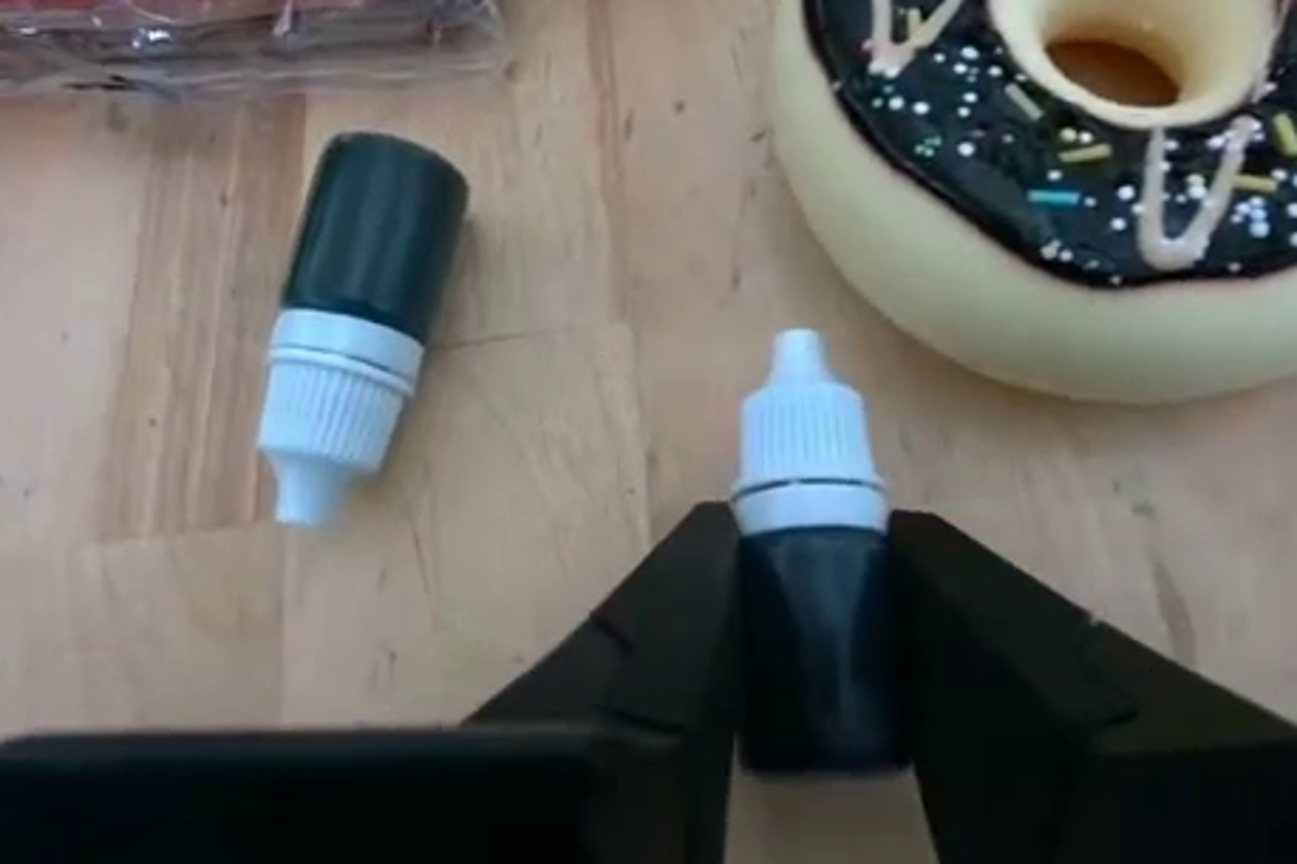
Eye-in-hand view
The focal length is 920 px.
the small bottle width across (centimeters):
1.4
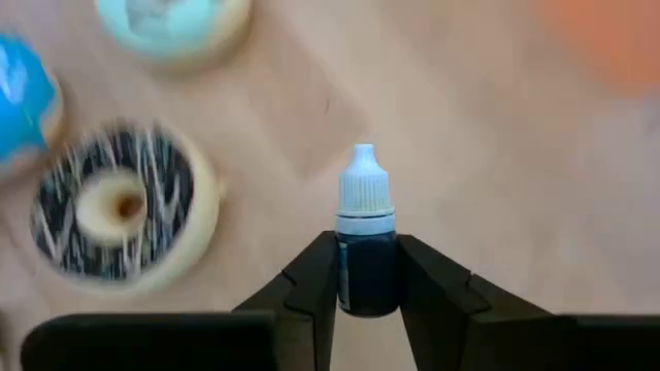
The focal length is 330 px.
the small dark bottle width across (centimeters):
1.6
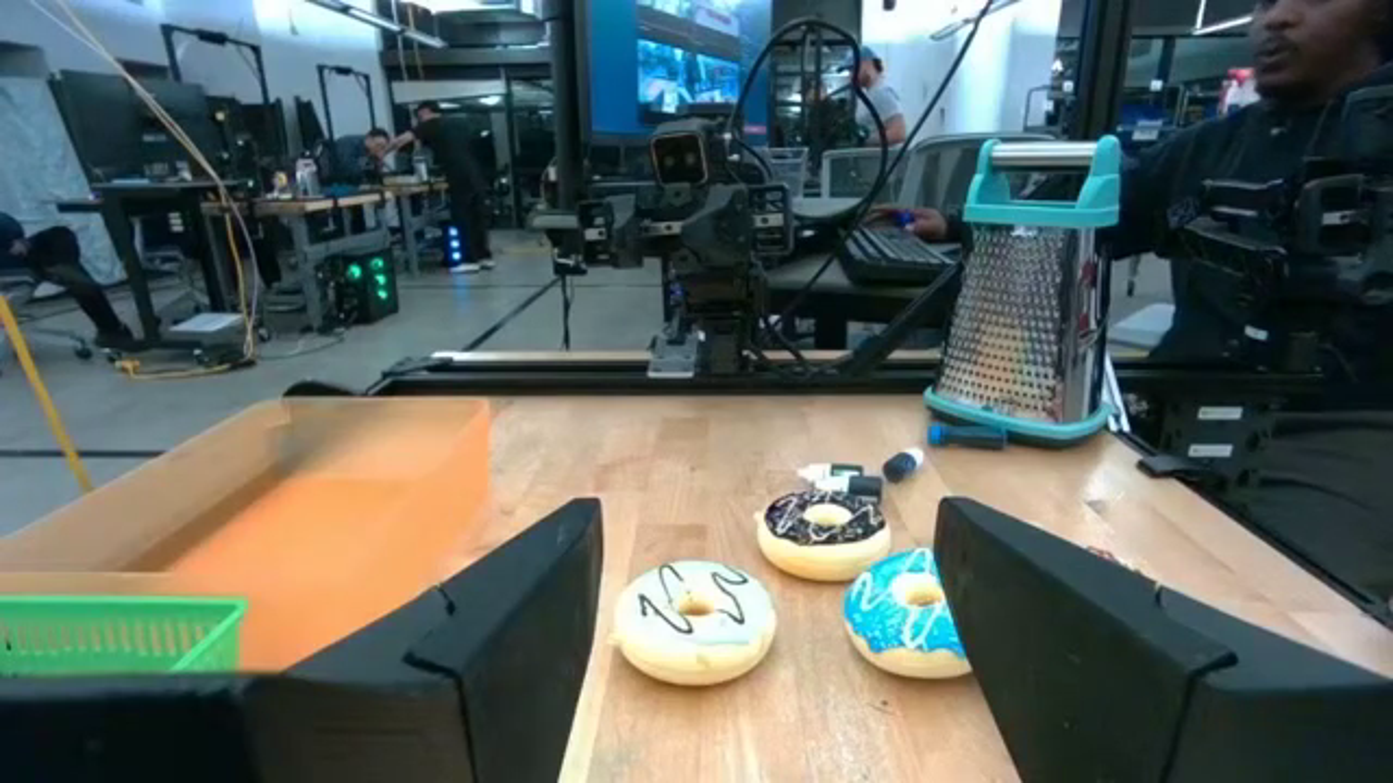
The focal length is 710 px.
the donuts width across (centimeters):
8.1
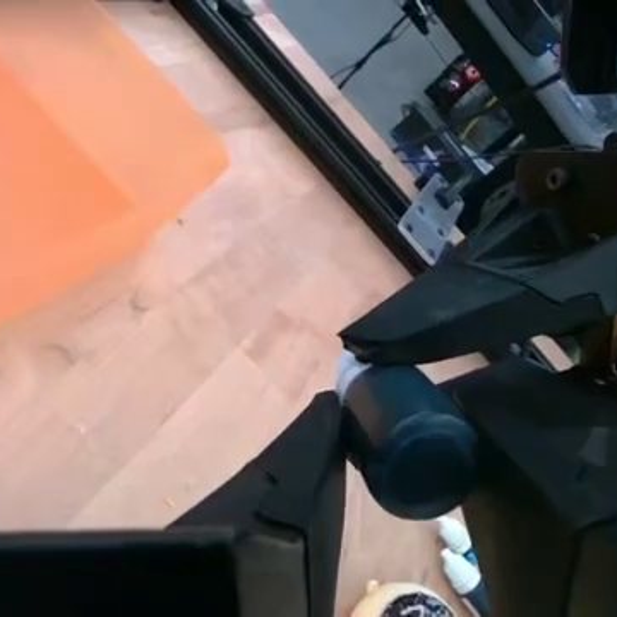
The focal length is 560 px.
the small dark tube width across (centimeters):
1.9
